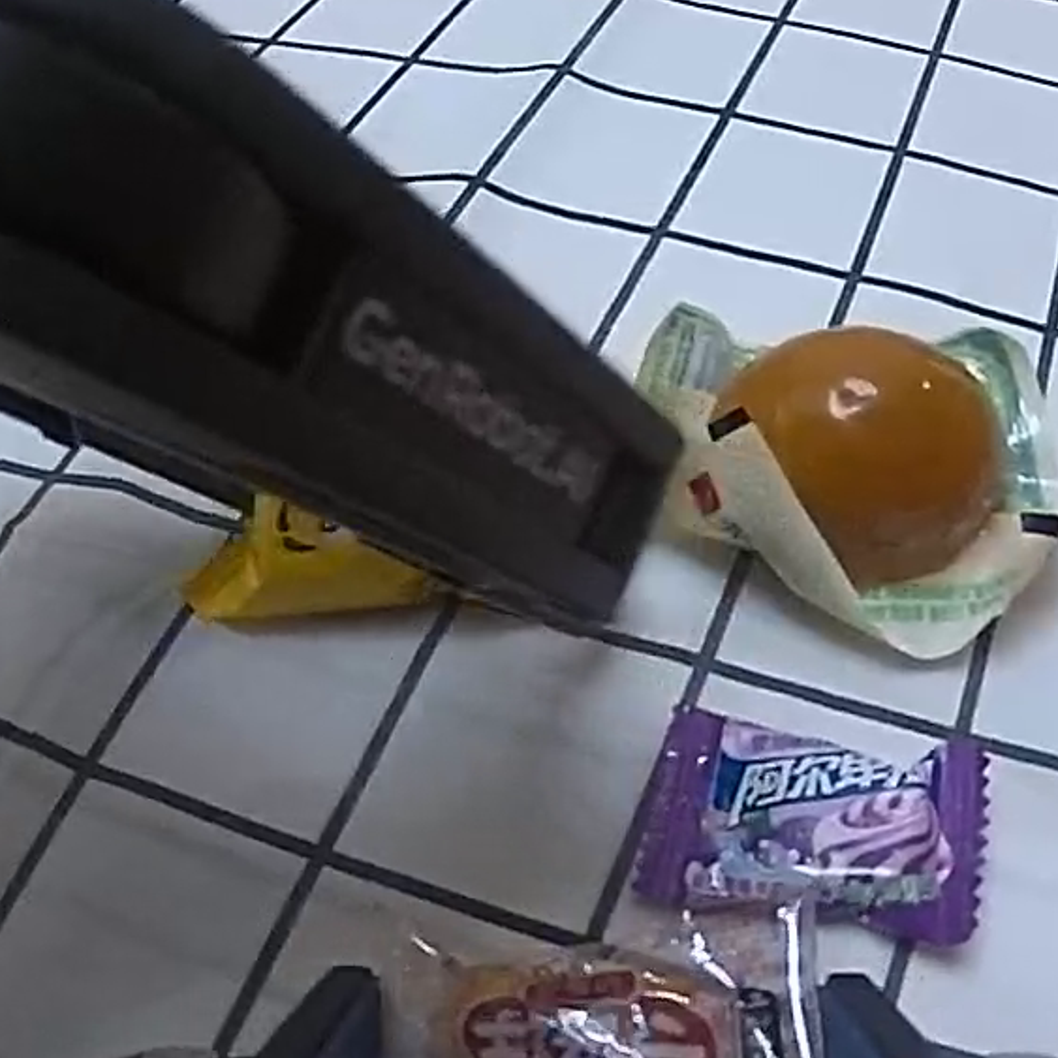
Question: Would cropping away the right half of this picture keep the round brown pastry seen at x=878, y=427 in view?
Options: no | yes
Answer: no

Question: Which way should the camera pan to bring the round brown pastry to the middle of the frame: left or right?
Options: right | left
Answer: right

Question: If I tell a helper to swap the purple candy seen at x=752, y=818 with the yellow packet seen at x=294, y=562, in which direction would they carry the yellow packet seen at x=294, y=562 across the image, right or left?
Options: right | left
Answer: right

